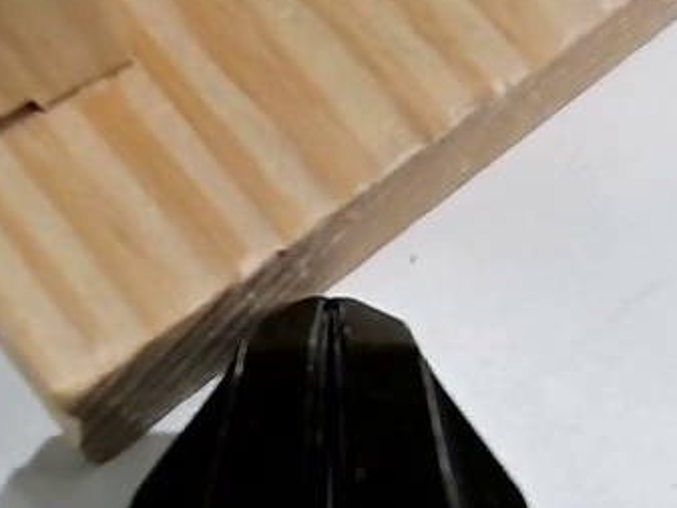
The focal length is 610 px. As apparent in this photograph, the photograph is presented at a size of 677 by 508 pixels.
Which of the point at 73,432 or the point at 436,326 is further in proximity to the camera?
the point at 436,326

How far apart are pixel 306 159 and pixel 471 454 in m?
0.05

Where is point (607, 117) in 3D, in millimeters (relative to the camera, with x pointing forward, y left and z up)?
(133, -58, 29)

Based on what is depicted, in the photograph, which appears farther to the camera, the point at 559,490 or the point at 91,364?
the point at 559,490

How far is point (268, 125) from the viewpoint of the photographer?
0.09 m

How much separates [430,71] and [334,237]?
1.27 inches

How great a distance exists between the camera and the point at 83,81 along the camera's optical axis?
8.9cm

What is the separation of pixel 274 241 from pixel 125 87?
0.110 ft

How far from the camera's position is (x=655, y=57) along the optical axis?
0.14 meters

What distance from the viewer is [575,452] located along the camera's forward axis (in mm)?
100

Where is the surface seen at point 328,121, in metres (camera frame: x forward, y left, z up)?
(0.094, 0.002, 0.020)

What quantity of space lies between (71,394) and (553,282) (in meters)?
0.08

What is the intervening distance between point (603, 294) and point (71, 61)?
9.7 cm

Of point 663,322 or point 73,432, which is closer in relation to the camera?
point 73,432

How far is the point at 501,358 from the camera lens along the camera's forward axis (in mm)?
106

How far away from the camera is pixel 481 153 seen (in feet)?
0.38

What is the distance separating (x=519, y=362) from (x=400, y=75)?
5.3cm

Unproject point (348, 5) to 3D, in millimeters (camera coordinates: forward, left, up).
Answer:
(105, -2, 42)

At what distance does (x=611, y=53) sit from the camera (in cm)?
12.9

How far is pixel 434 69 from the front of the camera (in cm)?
10.2

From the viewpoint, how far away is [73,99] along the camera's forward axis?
0.293ft
